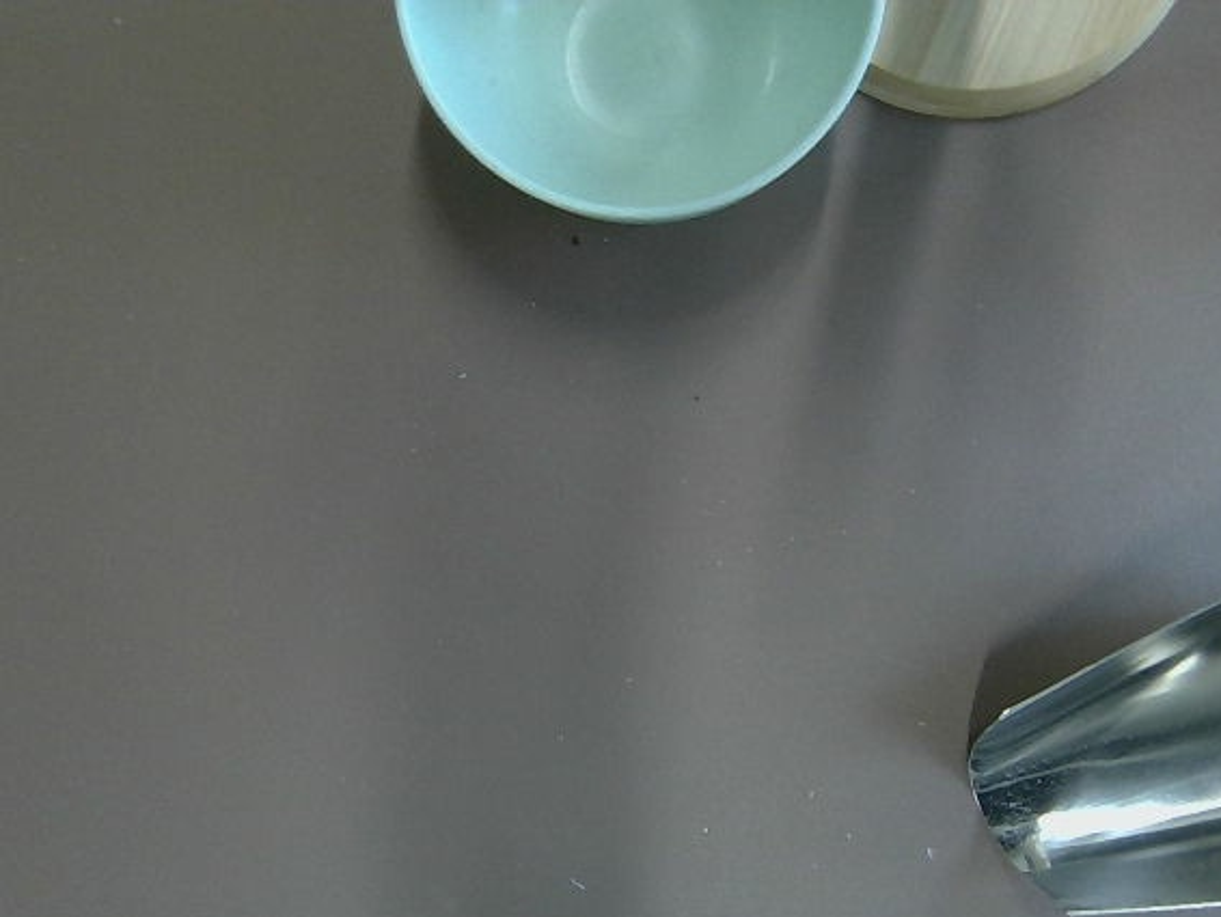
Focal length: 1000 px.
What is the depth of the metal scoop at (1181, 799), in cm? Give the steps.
Real size ≈ 9.4 cm
Opposite edges: (1170, 625), (1189, 907)
Size in pixels = √((1189 − 1170)² + (907 − 625)²) = 283 px
Distance from the camera = focal length × real size / size in pixels = 1000 × 9.4 / 283 = 33.2 cm
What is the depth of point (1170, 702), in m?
0.311
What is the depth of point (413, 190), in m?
0.332
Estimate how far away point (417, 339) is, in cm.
33.3
